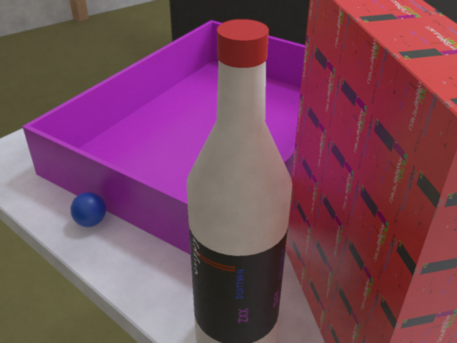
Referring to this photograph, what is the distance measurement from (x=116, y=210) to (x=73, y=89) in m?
1.789

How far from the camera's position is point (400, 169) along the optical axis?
0.299m

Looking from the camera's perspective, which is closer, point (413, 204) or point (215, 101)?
point (413, 204)

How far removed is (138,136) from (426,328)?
498mm

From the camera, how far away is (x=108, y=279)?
21.08 inches

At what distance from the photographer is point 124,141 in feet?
2.385

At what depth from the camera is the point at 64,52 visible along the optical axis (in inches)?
100.27

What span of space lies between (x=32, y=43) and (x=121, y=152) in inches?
86.55

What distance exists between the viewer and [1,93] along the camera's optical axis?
7.316 feet

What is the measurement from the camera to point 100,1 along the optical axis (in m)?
2.914

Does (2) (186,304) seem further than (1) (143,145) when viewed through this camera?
No

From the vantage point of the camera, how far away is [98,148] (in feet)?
2.340

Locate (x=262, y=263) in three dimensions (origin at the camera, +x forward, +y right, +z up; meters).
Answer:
(0.373, 0.025, -0.067)

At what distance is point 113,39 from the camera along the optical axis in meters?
2.668

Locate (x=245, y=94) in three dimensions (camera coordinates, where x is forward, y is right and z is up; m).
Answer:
(0.308, 0.010, 0.046)

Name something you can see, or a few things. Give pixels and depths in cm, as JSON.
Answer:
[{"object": "bottle", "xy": [238, 201], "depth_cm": 33.7}]

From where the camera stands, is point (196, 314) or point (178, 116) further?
point (178, 116)

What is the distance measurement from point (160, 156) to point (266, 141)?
38.3 centimetres
